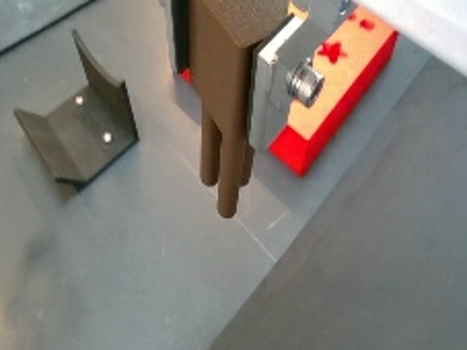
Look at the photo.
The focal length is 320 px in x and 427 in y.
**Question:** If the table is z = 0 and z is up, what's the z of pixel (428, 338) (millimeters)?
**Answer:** Approximately 127 millimeters.

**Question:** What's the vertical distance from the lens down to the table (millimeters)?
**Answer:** Approximately 302 millimeters.

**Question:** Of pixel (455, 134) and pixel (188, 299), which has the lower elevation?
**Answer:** Pixel (188, 299).

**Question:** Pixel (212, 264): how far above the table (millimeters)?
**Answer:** Approximately 0 millimeters.

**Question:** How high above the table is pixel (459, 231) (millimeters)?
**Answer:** Approximately 118 millimeters.

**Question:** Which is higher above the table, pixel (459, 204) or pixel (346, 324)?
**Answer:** Pixel (459, 204).

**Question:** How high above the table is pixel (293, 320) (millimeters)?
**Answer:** Approximately 59 millimeters.

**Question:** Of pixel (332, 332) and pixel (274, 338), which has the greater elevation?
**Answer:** Pixel (332, 332).

